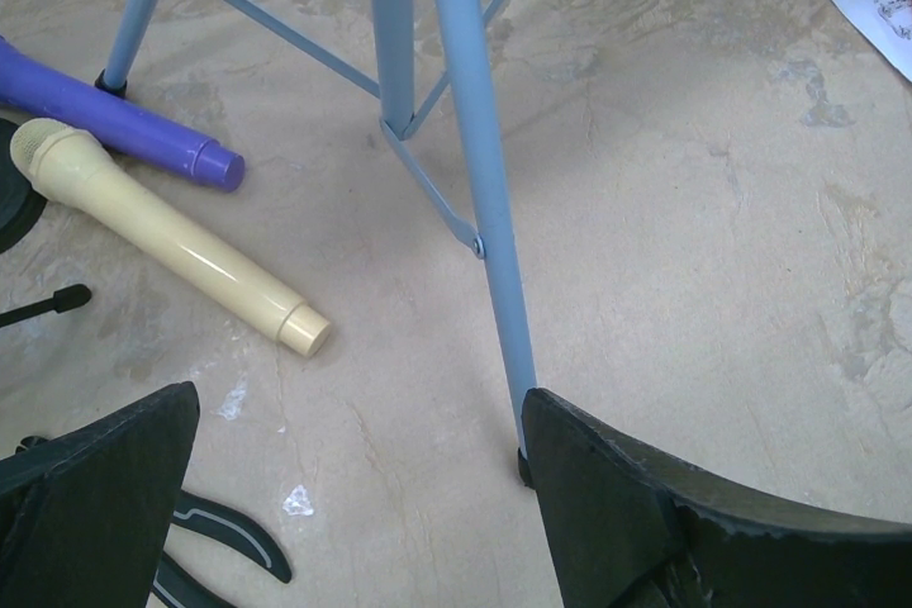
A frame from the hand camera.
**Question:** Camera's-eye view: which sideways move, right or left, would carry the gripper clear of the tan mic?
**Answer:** right

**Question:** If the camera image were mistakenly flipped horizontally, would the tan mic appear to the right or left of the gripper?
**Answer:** right

